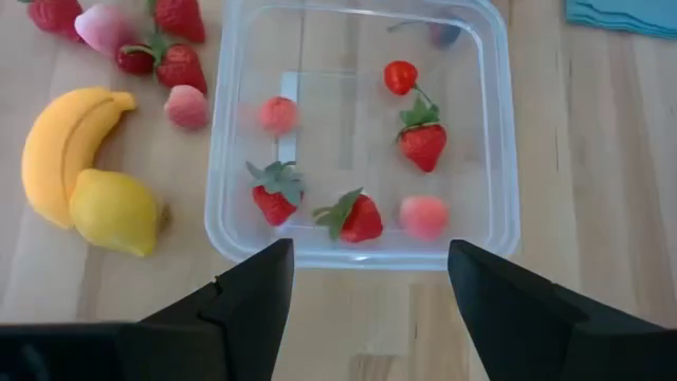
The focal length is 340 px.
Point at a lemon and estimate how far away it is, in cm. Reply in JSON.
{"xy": [117, 213], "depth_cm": 20.1}
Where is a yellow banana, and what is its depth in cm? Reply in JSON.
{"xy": [58, 149], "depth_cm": 20.8}
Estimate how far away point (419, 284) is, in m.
0.24
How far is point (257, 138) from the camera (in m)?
0.25
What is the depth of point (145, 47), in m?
0.23
